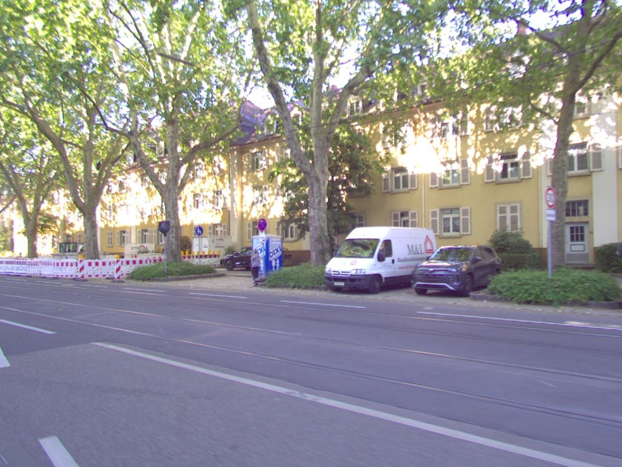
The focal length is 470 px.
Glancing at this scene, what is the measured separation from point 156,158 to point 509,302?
116 ft

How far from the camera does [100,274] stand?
1207 inches

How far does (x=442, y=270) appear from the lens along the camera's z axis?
14.4 m

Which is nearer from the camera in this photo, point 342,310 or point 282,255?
point 342,310

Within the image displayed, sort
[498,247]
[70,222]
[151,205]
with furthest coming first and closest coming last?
1. [70,222]
2. [151,205]
3. [498,247]

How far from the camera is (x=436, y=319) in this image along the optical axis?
10.1 meters

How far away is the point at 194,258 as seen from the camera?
34.6 m

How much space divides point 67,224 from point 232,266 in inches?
1593

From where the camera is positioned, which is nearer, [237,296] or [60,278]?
[237,296]

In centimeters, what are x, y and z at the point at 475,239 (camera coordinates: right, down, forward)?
(971, 32, 2712)

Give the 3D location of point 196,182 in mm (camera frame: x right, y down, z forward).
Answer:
(-10628, -4609, 44064)

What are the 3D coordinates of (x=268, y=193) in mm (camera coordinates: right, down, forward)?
(-3467, -3147, 38508)

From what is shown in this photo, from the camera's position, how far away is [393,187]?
3099 centimetres

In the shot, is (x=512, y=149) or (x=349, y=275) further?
(x=512, y=149)

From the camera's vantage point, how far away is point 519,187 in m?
25.5

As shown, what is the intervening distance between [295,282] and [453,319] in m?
9.36

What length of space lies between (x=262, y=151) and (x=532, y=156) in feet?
70.7

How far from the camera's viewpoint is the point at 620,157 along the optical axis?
22405 mm

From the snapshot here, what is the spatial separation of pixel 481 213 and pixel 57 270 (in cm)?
2533

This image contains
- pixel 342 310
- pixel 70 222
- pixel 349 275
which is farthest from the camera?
pixel 70 222

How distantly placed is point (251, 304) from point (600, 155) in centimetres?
1969

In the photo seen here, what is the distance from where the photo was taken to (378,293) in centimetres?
1603

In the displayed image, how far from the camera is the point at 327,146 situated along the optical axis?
65.9ft
